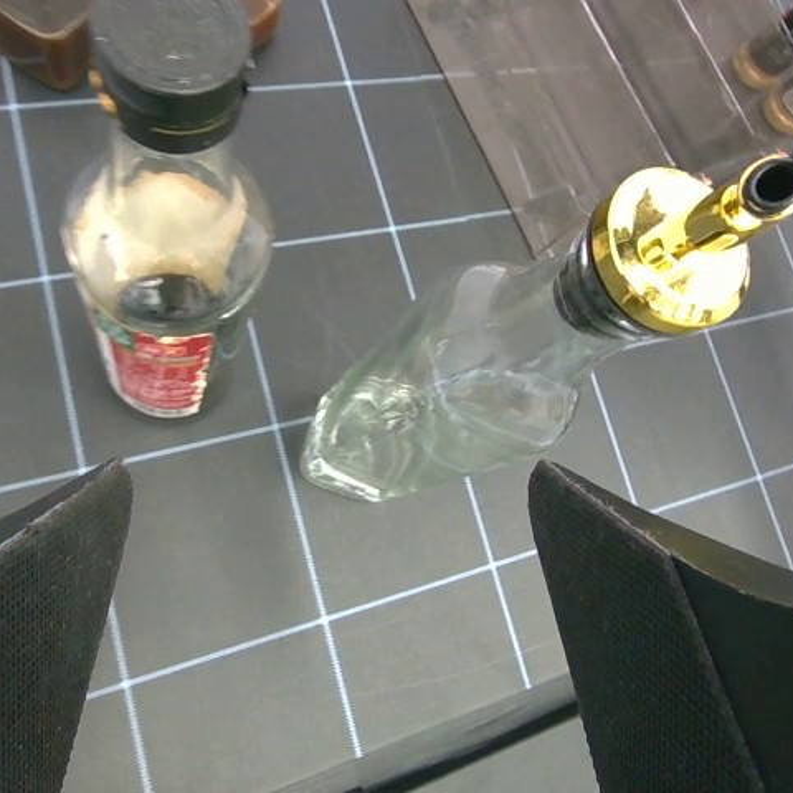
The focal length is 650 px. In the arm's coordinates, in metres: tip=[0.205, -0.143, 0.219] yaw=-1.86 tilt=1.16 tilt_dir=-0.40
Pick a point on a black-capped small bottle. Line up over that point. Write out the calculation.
Black-capped small bottle: at (167, 227)
Spot straight below the gripper: (237, 536)
Gap right in the picture ≈ -0.040 m
Gap up in the picture ≈ 0.069 m
Picture right, in the arm's axes = (cos(yaw), sin(yaw)) = (cos(-1.86), sin(-1.86)) = (-0.285, -0.958)
Picture up, in the arm's axes = (-sin(yaw), cos(yaw)) = (0.958, -0.285)
Move = gap right × picture right + gap up × picture up = -0.040 × (-0.285, -0.958) + 0.069 × (0.958, -0.285) = (0.078, 0.019) m
New position = tip + move = (0.205, -0.143) + (0.078, 0.019) = (0.283, -0.124) m
Length of the move = √(0.078² + 0.019²) = 0.080 m
Already lined up (within 0.02 m)? 0.080 ≥ 0.02, so no
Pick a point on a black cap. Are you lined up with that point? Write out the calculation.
Black cap: at (170, 56)
Spot straight below the gripper: (237, 536)
Gap right in the picture ≈ -0.041 m
Gap up in the picture ≈ 0.074 m
Picture right, in the arm's axes = (cos(yaw), sin(yaw)) = (cos(-1.86), sin(-1.86)) = (-0.285, -0.958)
Picture up, in the arm's axes = (-sin(yaw), cos(yaw)) = (0.958, -0.285)
Move = gap right × picture right + gap up × picture up = -0.041 × (-0.285, -0.958) + 0.074 × (0.958, -0.285) = (0.083, 0.018) m
New position = tip + move = (0.205, -0.143) + (0.083, 0.018) = (0.288, -0.125) m
Length of the move = √(0.083² + 0.018²) = 0.085 m
Lined up (within 0.02 m)? 0.085 ≥ 0.02, so no
